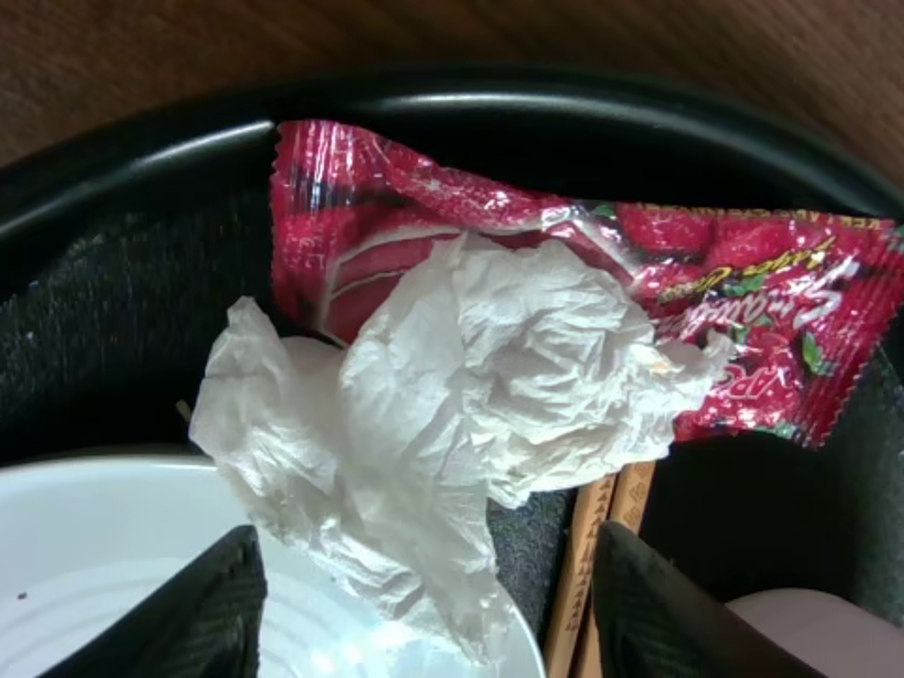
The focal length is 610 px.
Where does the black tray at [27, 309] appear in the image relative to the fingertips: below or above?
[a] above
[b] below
[a] above

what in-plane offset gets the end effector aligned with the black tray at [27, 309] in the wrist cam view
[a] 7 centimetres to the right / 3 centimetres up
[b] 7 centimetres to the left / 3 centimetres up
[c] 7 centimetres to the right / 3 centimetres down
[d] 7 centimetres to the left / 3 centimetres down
[b] 7 centimetres to the left / 3 centimetres up

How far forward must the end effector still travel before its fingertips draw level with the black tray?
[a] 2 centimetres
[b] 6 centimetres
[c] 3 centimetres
[c] 3 centimetres

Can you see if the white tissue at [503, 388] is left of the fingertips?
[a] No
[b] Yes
[a] No

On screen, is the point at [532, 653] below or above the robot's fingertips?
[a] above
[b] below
[b] below

